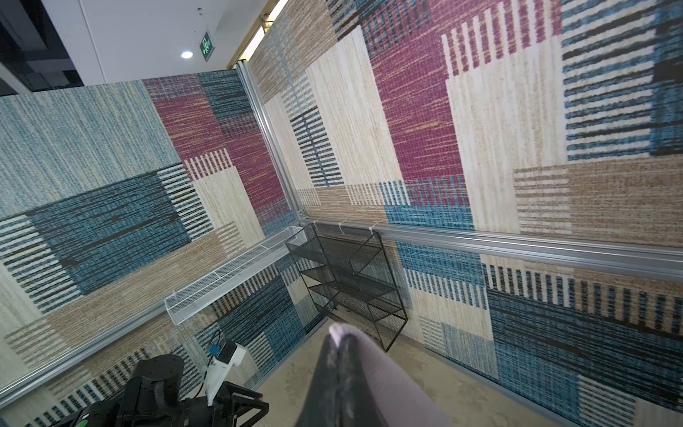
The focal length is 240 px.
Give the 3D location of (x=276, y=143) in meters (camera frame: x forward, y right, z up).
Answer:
(0.862, -0.220, 0.223)

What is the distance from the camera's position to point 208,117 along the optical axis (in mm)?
752

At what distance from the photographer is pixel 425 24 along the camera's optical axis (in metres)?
0.377

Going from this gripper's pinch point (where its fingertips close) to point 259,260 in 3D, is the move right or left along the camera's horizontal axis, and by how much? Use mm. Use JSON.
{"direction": "left", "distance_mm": 252}

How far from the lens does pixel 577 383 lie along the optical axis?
0.463m

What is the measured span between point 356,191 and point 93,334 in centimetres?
75.3

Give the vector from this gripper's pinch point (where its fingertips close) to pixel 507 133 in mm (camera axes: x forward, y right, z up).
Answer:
(273, 262, 160)

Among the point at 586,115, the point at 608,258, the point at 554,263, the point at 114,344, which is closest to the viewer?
the point at 586,115

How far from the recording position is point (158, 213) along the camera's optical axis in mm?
680

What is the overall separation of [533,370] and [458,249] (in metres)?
0.313

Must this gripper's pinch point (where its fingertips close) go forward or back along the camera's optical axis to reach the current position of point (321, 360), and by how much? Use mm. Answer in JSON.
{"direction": "back", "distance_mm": 18}

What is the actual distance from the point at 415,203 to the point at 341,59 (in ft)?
1.100

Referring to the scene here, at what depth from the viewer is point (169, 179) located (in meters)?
0.694

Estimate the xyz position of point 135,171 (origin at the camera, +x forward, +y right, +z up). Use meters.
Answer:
(0.646, -0.544, 0.098)

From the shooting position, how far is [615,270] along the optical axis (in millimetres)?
322

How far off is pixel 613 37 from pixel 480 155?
0.181 metres

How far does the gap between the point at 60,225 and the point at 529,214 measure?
0.985 metres

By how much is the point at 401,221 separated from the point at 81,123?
0.813 meters

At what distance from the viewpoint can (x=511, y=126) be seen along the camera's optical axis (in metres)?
0.359

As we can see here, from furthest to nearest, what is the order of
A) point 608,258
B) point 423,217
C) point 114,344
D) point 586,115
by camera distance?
point 114,344, point 423,217, point 608,258, point 586,115

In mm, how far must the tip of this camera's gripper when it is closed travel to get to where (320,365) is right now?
21

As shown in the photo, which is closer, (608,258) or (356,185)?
(608,258)

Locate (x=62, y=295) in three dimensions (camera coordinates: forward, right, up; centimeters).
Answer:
(56.7, -65.2, -18.9)

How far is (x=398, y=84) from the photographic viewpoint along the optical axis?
450 mm

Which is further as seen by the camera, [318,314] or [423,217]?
[318,314]

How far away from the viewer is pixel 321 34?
0.525m

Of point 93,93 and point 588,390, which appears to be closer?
point 588,390
